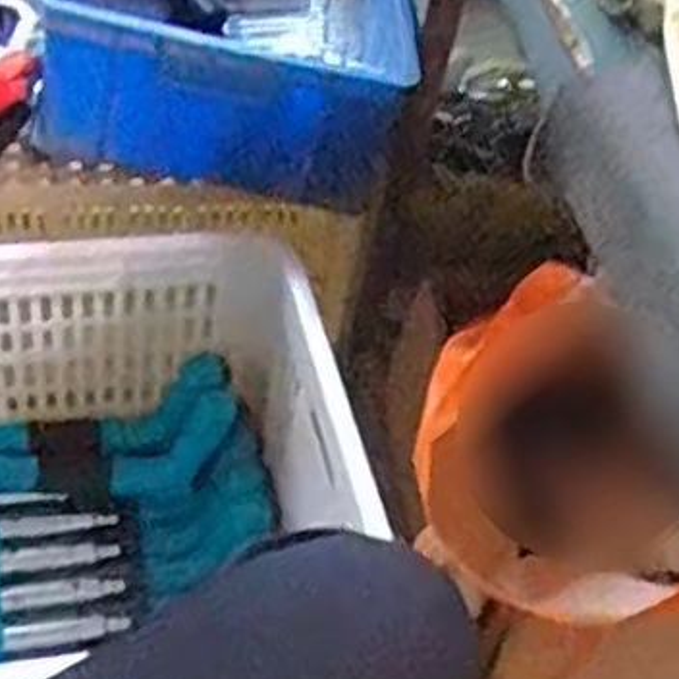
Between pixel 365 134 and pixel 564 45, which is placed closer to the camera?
pixel 564 45

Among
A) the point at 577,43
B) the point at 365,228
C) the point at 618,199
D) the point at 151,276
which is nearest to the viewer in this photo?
the point at 618,199

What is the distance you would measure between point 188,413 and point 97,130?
0.258 m

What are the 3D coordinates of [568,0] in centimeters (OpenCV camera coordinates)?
(13.3, -19.8, 69.4)

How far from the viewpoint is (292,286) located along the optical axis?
38.48 inches

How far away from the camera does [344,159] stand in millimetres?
1020

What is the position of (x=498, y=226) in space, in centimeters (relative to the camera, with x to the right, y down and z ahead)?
(14.4, -10.3, 107.8)

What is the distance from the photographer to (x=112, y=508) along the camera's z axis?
1.036m

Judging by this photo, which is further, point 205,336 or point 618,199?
point 205,336

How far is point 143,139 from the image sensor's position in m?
1.006

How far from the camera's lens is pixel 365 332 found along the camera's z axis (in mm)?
1126

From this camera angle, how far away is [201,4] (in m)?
1.229

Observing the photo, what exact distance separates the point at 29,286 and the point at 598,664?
559 mm

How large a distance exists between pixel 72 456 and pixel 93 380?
2.88 inches

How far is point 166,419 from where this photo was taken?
1028 millimetres

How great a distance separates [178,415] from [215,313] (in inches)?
3.80

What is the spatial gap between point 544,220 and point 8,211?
1.583 feet

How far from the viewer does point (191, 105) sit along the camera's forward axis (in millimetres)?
978

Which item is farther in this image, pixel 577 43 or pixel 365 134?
pixel 365 134

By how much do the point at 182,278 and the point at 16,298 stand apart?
13.4 centimetres

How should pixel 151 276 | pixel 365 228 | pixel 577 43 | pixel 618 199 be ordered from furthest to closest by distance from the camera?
pixel 365 228, pixel 151 276, pixel 577 43, pixel 618 199

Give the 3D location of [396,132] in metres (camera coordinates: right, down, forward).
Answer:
(0.048, -0.176, 1.002)

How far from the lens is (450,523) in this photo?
0.827 meters
